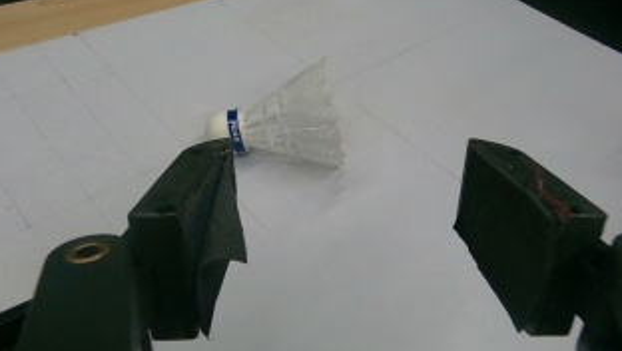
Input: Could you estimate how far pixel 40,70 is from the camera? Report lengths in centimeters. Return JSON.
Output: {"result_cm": 29.6}
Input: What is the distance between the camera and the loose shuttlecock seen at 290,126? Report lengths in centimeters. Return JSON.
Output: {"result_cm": 23.6}
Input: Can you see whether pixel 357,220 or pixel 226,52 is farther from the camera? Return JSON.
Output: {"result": "pixel 226,52"}
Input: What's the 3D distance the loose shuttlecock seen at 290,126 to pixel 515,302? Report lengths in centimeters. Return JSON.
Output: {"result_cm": 16.7}
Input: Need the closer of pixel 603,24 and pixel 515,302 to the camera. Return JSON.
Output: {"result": "pixel 515,302"}
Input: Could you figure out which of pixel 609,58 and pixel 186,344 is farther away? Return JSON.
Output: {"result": "pixel 609,58"}
